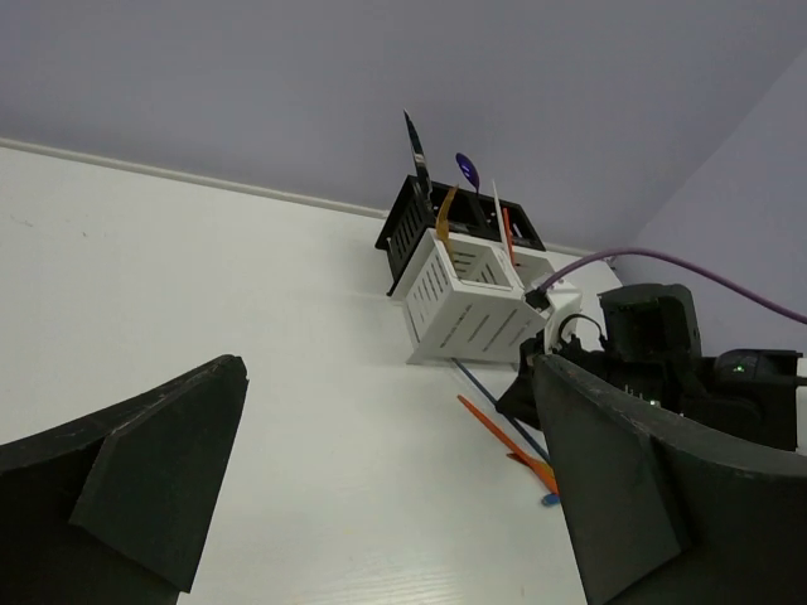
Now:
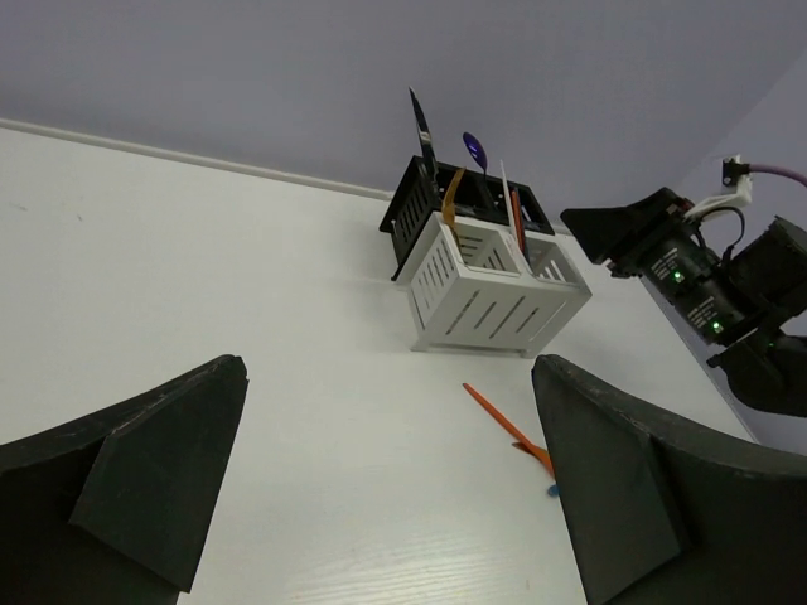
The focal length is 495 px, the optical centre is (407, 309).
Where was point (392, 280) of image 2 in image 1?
[388, 295]
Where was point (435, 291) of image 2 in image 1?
[430, 305]
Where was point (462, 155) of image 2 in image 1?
[455, 175]
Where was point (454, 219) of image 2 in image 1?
[448, 236]
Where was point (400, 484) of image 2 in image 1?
[396, 493]
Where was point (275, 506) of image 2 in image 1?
[274, 514]
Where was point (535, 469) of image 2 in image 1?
[529, 479]
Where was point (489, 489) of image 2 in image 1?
[484, 499]
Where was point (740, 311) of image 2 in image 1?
moved
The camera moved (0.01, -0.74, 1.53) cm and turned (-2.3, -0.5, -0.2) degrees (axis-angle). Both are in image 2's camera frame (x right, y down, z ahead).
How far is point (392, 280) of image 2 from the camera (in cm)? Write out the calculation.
Match in image 1: (388, 295)
Lens distortion: small
With the camera's turn undone = (388, 295) rotated by (2.3, 0.5, 0.2) degrees = (392, 275)
Disparity in y = 275 - 280 = -5 px, too small to triangulate
Depth ≈ 66.4 cm
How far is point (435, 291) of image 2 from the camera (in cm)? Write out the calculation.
Match in image 1: (430, 305)
Lens distortion: small
With the camera's turn undone = (430, 305) rotated by (2.3, 0.5, 0.2) degrees = (434, 285)
Disparity in y = 285 - 291 = -6 px, too small to triangulate
Depth ≈ 55.9 cm
